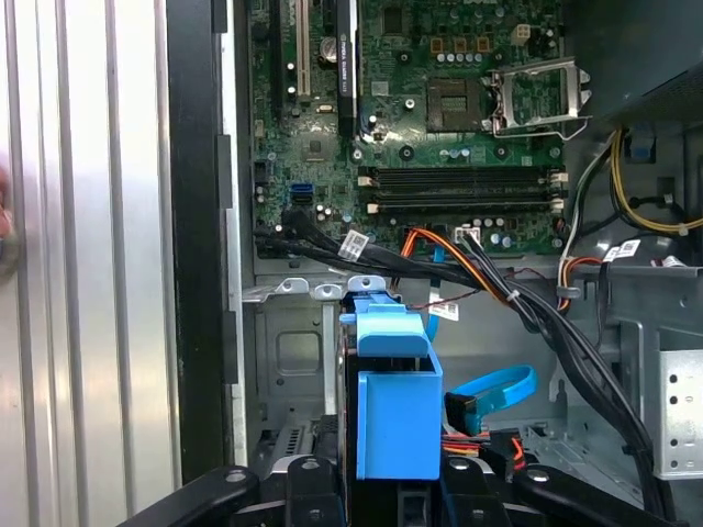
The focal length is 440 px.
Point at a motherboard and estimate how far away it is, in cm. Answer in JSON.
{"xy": [377, 98], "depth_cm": 34.0}
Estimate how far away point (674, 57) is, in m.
0.238
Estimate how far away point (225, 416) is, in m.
0.186
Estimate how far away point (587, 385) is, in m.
0.240
